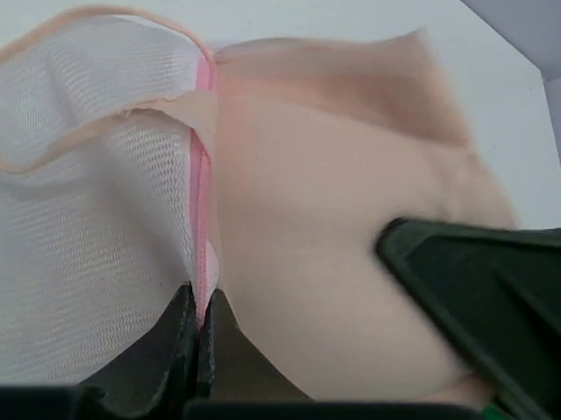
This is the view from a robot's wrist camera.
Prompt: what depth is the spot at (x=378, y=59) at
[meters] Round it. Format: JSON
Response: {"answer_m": 0.16}

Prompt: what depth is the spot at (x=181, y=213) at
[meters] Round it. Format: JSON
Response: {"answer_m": 0.15}

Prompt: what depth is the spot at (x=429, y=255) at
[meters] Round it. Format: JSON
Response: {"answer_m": 0.15}

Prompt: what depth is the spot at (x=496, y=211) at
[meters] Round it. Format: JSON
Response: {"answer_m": 0.16}

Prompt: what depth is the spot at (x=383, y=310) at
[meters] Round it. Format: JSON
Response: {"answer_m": 0.15}

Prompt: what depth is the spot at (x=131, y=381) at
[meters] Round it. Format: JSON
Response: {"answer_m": 0.08}

